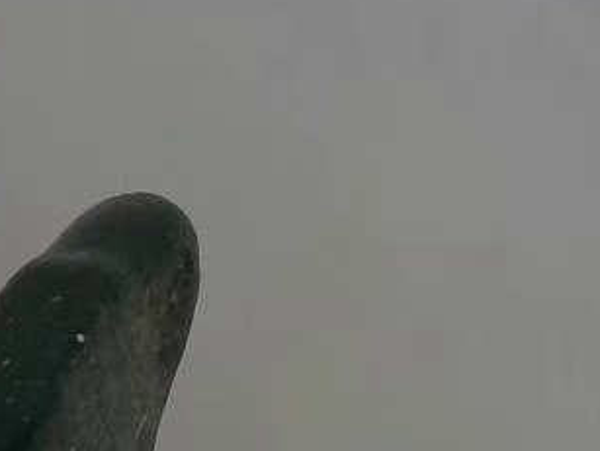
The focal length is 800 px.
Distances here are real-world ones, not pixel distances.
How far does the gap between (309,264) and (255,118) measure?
0.053m

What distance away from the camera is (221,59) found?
0.221 m

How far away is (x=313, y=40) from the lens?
0.212 m

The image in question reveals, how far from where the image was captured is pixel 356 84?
217 mm

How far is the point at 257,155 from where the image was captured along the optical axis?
0.779ft

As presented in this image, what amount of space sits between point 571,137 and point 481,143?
25 millimetres

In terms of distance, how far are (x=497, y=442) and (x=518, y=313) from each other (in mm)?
61

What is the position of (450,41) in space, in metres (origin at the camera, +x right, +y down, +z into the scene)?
(0.039, -0.048, 0.203)

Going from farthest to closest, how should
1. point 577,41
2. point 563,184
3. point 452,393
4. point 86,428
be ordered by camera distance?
point 452,393
point 563,184
point 577,41
point 86,428

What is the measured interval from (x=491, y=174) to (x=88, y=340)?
17.1 cm

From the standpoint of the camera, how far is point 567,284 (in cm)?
23.9

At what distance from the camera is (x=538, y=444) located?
0.919 ft

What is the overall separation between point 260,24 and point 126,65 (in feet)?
0.140

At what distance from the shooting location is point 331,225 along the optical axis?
0.246 meters

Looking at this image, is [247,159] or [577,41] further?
[247,159]

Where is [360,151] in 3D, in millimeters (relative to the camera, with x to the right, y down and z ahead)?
(18, -22, 229)

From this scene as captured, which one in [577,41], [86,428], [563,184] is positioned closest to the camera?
[86,428]

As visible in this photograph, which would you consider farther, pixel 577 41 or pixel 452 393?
pixel 452 393

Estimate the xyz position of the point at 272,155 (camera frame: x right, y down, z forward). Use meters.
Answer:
(-0.008, -0.021, 0.236)

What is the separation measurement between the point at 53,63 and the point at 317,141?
0.258 feet

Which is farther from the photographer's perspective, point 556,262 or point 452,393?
point 452,393

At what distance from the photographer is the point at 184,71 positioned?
226mm

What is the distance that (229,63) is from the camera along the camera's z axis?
0.727 feet
